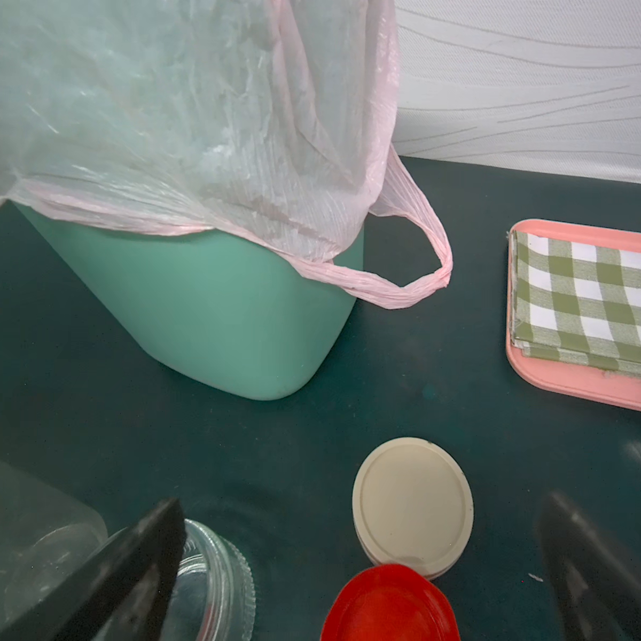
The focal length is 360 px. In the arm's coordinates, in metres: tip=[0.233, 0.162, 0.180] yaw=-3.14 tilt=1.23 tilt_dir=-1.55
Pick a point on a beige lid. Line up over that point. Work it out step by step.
Beige lid: pixel (413, 505)
Going straight down, the gripper lands at: (371, 605)
Error right in the picture ≈ 0.029 m
Error up in the picture ≈ 0.051 m
Picture right, in the arm's axes = (cos(yaw), sin(yaw)) = (cos(-3.14), sin(-3.14)) = (-1.000, -0.002)
Picture up, in the arm's axes = (-sin(yaw), cos(yaw)) = (0.002, -1.000)
Move = error right × picture right + error up × picture up = 0.029 × (-1.000, -0.002) + 0.051 × (0.002, -1.000) = (-0.029, -0.051) m
Goal = tip + move = (0.233, 0.162) + (-0.029, -0.051) = (0.204, 0.111) m
Length of the move = √((-0.029)² + (-0.051)²) = 0.059 m
Lined up already (within 0.02 m)? 0.059 ≥ 0.02, so no
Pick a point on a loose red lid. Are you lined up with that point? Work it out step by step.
Loose red lid: pixel (389, 606)
Going straight down, the gripper lands at: (371, 605)
Error right in the picture ≈ 0.011 m
Error up in the picture ≈ 0.000 m
Picture right, in the arm's axes = (cos(yaw), sin(yaw)) = (cos(-3.14), sin(-3.14)) = (-1.000, -0.002)
Picture up, in the arm's axes = (-sin(yaw), cos(yaw)) = (0.002, -1.000)
Move = error right × picture right + error up × picture up = 0.011 × (-1.000, -0.002) + 0.000 × (0.002, -1.000) = (-0.011, 0.000) m
Goal = tip + move = (0.233, 0.162) + (-0.011, 0.000) = (0.222, 0.162) m
Length of the move = √((-0.011)² + 0.000²) = 0.011 m
Lined up (within 0.02 m)? 0.011 < 0.02, so yes
